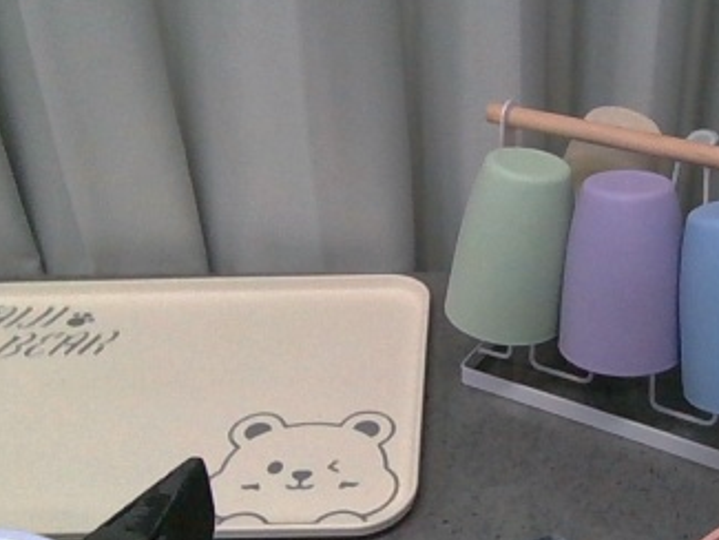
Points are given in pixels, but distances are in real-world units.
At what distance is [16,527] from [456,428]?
0.870 ft

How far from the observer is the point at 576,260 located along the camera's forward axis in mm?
508

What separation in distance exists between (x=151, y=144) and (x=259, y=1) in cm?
14.9

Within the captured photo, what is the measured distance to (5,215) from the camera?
779mm

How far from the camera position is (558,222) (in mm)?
519

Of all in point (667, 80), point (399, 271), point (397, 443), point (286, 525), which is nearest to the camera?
point (286, 525)

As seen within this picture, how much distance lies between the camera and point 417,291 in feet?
2.36

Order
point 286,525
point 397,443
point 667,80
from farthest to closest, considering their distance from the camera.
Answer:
point 667,80
point 397,443
point 286,525

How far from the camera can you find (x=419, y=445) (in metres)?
0.56

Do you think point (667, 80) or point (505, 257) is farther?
point (667, 80)

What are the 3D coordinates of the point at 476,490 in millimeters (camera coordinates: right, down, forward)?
(70, 131, 519)

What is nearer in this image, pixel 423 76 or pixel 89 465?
pixel 89 465

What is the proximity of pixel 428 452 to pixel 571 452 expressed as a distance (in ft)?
0.30

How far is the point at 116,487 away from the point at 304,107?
305mm

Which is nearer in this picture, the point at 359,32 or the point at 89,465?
the point at 89,465

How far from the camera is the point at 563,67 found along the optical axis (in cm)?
68.5

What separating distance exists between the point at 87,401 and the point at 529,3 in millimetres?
421

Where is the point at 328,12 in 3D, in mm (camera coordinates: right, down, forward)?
(-21, -187, 650)

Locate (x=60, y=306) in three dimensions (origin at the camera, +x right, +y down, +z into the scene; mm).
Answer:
(-237, 30, 749)

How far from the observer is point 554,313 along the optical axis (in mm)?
542

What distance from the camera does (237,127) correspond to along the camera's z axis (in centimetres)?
71.4

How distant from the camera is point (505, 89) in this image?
0.67 metres

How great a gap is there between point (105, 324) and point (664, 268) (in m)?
0.44
